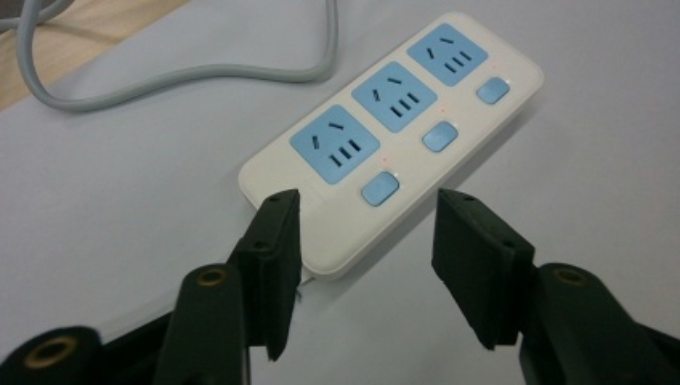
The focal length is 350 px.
1. I want the one farther from the camera, the spot at column 24, row 295 or the spot at column 267, row 223.
spot at column 24, row 295
2. Length of the straight line joining the strip at column 385, row 145 and the spot at column 390, row 32? Measure in cm. Digits only.
11.1
3. What's the depth to the spot at column 24, row 198? Measure in cm. Digits only.
20.0
